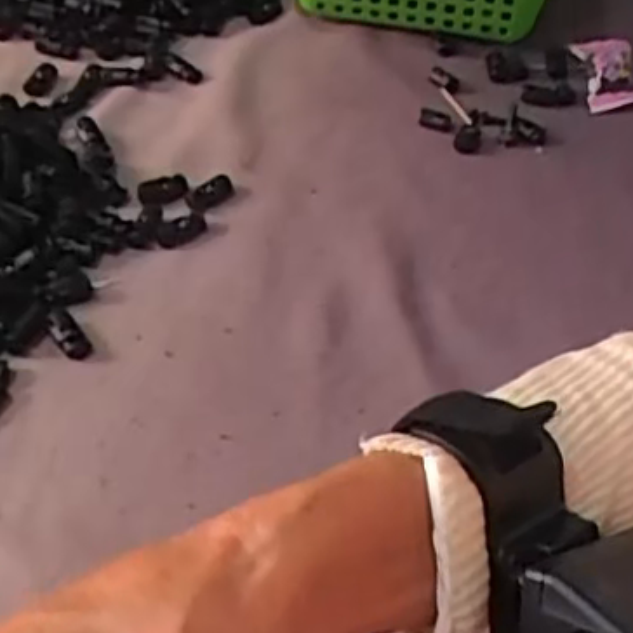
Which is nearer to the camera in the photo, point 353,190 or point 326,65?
point 353,190

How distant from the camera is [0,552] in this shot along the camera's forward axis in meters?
0.418

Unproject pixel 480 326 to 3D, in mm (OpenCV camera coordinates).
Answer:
(86, 5, 523)

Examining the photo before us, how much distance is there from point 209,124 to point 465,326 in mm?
214

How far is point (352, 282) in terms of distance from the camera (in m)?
0.532

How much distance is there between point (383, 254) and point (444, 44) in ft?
0.744

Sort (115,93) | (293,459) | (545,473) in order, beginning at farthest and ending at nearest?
(115,93) → (293,459) → (545,473)

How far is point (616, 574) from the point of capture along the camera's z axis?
262mm

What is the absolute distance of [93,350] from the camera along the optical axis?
492 mm

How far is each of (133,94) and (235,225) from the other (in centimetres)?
14.6

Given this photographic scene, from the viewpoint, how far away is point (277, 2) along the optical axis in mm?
736

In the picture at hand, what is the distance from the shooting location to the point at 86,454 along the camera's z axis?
452 mm

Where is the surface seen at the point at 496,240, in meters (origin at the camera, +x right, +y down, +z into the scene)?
(0.103, -0.043, 0.568)

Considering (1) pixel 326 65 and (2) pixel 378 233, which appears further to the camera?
(1) pixel 326 65

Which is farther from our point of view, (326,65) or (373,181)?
(326,65)

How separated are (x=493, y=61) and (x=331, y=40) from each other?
0.117 meters

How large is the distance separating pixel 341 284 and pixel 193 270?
0.078m

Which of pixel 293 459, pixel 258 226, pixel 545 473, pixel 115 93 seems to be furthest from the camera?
pixel 115 93

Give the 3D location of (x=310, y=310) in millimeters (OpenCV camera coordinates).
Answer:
(-3, -3, 517)

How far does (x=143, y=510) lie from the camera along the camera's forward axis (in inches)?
17.14

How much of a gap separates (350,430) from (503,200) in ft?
0.656

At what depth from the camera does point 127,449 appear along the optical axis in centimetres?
45.6

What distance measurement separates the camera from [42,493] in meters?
0.437
